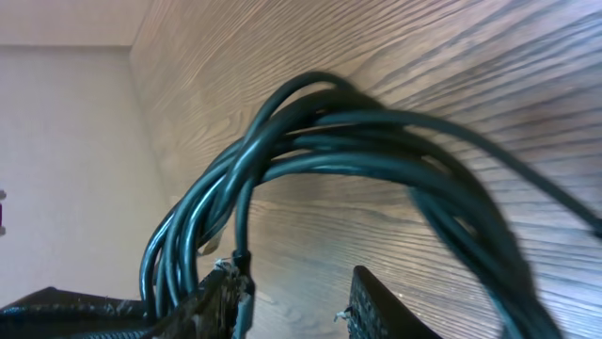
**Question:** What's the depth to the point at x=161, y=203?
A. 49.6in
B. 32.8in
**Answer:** B. 32.8in

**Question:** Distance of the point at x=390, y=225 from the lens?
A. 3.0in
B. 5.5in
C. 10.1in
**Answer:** C. 10.1in

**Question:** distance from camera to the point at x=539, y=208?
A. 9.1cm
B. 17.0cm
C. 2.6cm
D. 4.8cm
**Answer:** B. 17.0cm

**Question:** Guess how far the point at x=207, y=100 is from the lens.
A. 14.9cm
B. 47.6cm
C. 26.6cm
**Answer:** B. 47.6cm

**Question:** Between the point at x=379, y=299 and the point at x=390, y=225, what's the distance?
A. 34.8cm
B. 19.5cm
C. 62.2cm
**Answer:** B. 19.5cm

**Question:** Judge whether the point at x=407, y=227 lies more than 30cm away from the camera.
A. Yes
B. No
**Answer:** B. No

